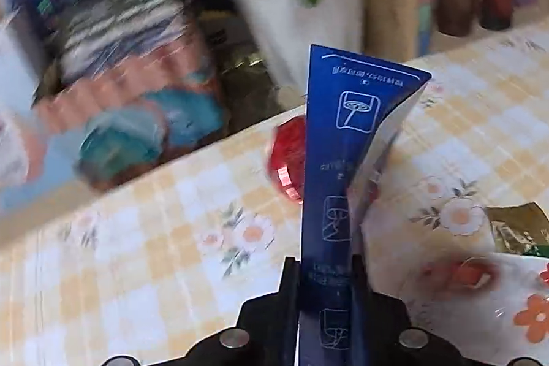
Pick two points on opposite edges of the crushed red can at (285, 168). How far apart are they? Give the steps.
True size ≈ 6.6 cm
Endpoints: (285, 195), (287, 121)
Apparent size = sqrt((287 - 285)^2 + (195 - 121)^2) = 74 px
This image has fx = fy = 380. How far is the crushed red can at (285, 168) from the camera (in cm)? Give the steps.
Distance = focal length * true size / apparent size = 380 * 6.6 / 74 = 33.9 cm
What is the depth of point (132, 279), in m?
0.29
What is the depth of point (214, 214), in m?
0.34
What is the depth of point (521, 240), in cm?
25.6
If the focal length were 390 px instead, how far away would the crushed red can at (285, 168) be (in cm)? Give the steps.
Distance = focal length * true size / apparent size = 390 * 6.6 / 74 = 34.8 cm
